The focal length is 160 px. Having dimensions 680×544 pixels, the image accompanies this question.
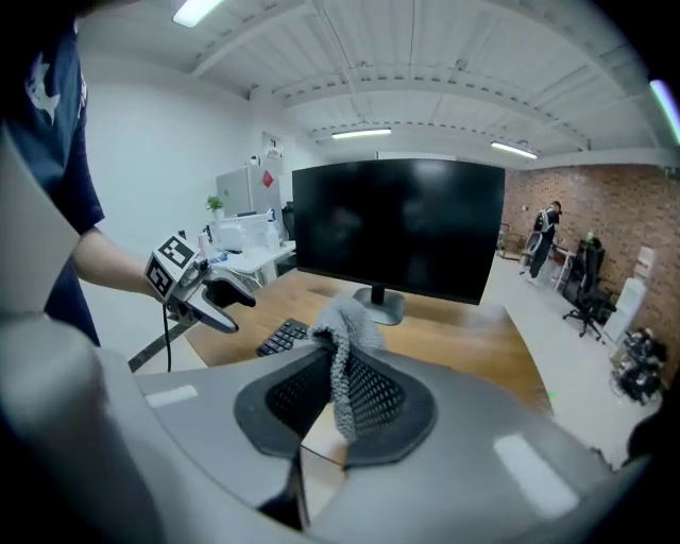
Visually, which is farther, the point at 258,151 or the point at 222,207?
the point at 258,151

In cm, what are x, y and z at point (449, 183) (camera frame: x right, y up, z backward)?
(25.7, 19.6, -30.9)

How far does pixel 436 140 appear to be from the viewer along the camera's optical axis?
266.5 cm

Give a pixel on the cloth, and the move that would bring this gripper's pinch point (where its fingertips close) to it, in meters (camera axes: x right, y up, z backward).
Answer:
(346,329), offset (0.011, 0.009, 0.001)

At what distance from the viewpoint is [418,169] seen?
1.087 ft

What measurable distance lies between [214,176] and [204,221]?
1.777 ft

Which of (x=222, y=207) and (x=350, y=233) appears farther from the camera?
(x=222, y=207)

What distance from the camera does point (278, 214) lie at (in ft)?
6.20

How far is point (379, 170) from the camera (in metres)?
0.37

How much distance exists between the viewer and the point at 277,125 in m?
1.98

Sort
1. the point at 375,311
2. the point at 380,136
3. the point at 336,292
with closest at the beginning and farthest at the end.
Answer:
the point at 375,311 < the point at 336,292 < the point at 380,136

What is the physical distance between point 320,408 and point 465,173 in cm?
48.1

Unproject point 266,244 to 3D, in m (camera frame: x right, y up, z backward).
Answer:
(-0.543, 0.157, -1.098)

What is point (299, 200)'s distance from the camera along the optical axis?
0.51m

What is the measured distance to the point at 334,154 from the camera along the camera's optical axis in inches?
137.11

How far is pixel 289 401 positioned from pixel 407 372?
5.8 centimetres

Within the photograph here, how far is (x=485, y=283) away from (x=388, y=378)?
0.45 metres

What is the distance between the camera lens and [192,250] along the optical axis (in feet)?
0.76
